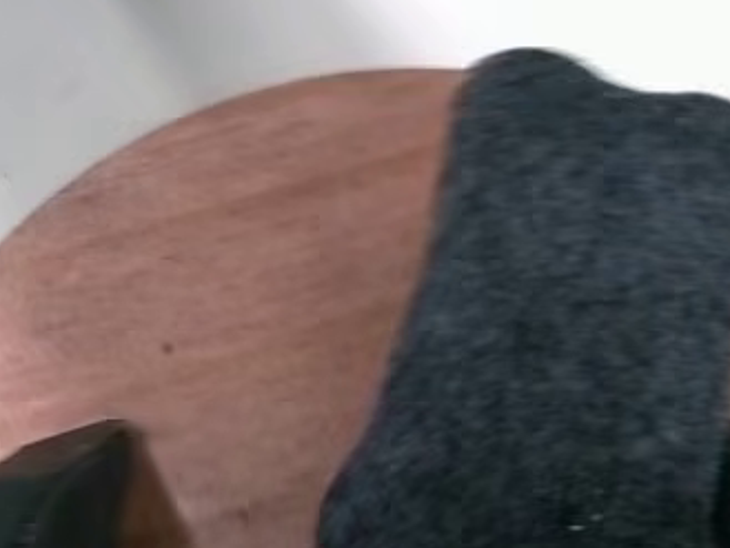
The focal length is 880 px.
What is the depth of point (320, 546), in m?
0.095
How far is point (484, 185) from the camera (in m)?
0.104
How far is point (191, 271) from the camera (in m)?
0.122
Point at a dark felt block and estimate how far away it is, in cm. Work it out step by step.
Pixel: (513, 520)
Edge pixels: (400, 337), (724, 423)
Size in pixels = sqrt((724 - 400)^2 + (423 - 337)^2) = 335 px
True size ≈ 3.4 cm
Depth = focal length * true size / size in pixels = 880 * 3.4 / 335 = 8.9 cm
